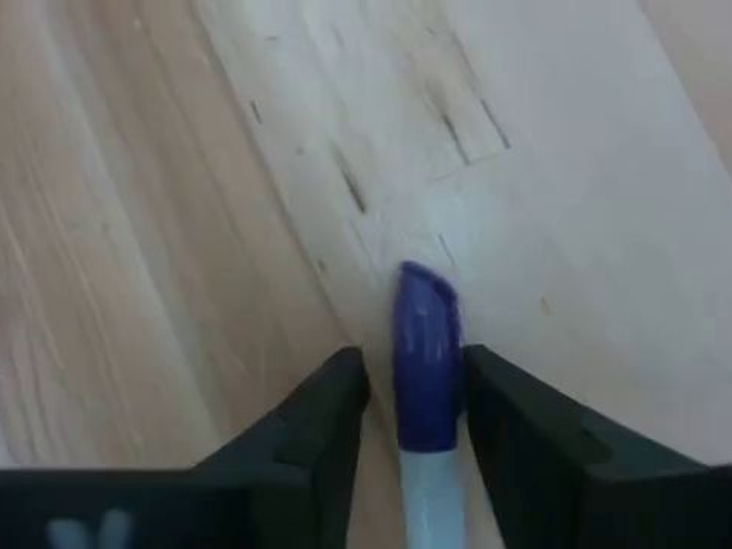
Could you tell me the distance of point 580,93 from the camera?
9.6cm

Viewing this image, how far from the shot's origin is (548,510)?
6.7 centimetres

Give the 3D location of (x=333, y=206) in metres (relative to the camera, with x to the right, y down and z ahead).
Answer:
(-0.006, -0.013, 0.094)

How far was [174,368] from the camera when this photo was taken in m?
0.09

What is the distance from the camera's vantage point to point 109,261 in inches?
3.66

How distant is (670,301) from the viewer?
95mm

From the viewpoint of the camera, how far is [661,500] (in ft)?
0.15

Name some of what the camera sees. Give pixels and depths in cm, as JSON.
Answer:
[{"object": "purple cap", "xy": [426, 343], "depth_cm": 8.3}]

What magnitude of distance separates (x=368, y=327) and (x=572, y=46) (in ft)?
0.22

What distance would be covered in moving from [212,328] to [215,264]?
0.01m

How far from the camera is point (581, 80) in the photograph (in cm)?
9.6

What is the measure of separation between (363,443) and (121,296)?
0.05 meters

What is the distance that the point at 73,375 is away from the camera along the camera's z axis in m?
0.09

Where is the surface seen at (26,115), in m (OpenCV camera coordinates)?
(-0.065, -0.031, 0.094)

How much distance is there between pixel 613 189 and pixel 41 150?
0.362ft
